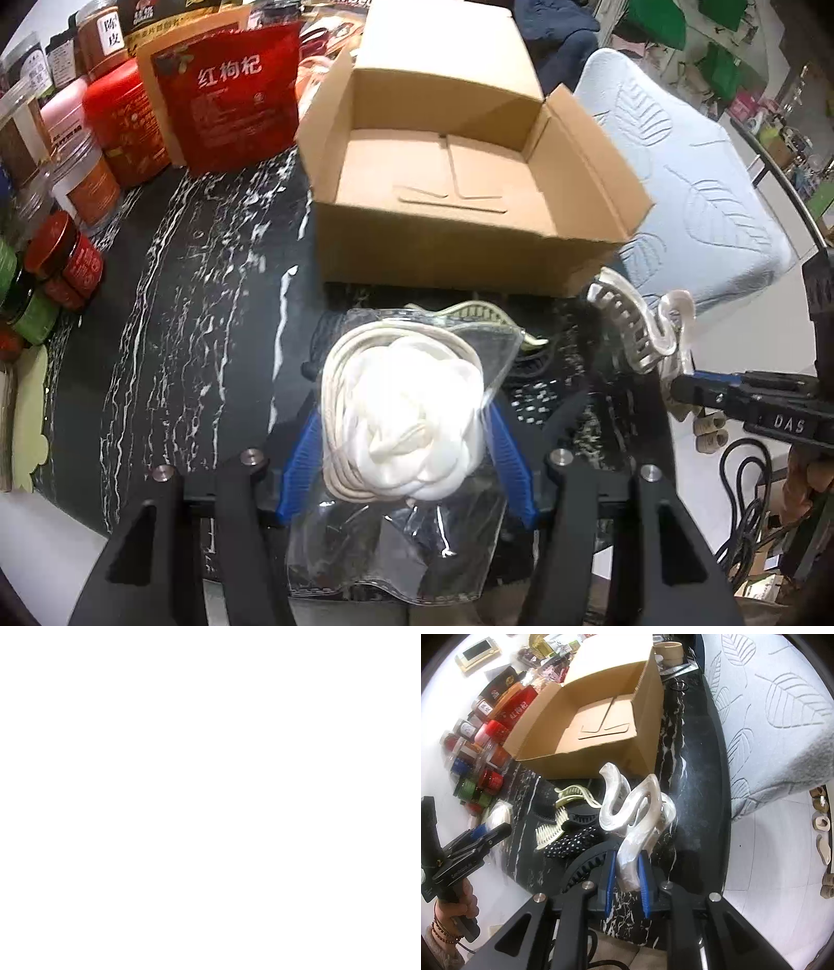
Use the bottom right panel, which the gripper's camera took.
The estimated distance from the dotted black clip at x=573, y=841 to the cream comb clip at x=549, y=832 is 3 inches.
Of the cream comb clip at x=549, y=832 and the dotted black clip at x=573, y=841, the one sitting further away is the cream comb clip.
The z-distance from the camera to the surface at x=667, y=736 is 9 inches.
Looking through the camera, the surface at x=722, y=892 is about 6 inches away.
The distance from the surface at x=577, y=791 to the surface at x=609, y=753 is 4 inches.
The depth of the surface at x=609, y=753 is 7 inches.
